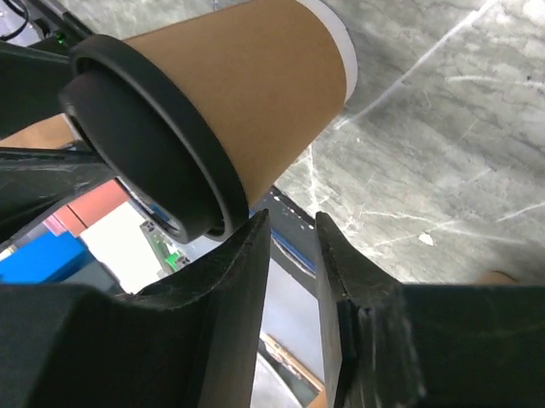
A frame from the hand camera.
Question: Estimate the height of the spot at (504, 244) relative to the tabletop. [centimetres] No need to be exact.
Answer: 0 cm

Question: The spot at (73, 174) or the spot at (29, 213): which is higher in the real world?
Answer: The spot at (29, 213)

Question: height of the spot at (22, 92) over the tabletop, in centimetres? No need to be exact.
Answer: 11 cm

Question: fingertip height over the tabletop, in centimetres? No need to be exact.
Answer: 7 cm

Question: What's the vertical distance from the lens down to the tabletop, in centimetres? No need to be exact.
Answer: 13 cm

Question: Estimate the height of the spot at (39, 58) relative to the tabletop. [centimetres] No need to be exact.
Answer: 10 cm

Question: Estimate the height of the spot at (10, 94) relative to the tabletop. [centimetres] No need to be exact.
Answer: 11 cm

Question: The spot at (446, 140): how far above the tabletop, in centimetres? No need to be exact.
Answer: 0 cm

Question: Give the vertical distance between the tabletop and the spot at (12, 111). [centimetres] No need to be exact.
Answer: 12 cm

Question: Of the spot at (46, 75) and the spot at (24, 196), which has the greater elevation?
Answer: The spot at (24, 196)

